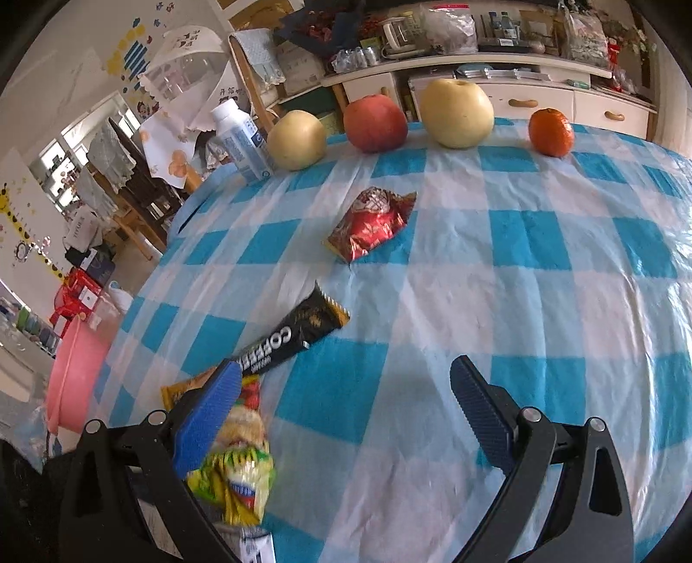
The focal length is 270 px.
For this image, determine the depth of the surface at [308, 337].
155 millimetres
For this image, determine the depth of the surface at [132, 170].
883 millimetres
For this image, determine the depth of the surface at [214, 135].
1137 millimetres
For this image, determine the depth of the surface at [542, 148].
186 millimetres
For this image, determine the depth of the surface at [568, 294].
115 millimetres
For this image, determine the depth of the surface at [437, 124].
222 millimetres
From where this photo was taken, how far away is the surface at [423, 279]?
159 millimetres
